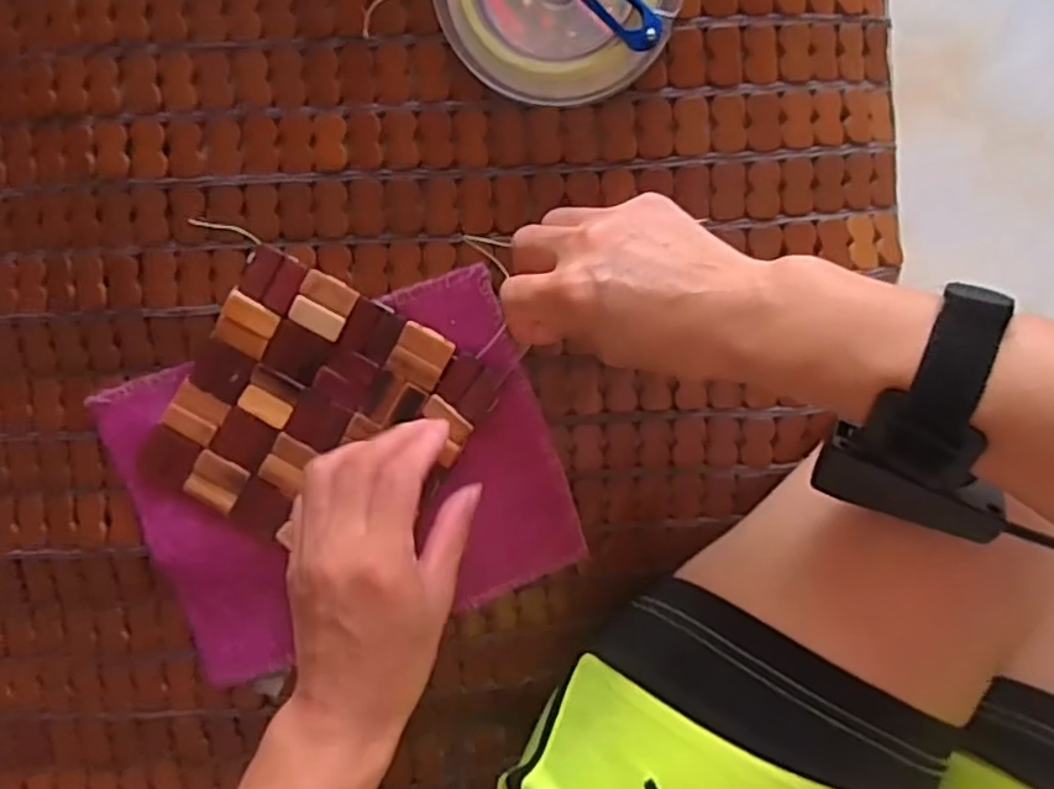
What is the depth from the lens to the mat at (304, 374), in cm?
38.7
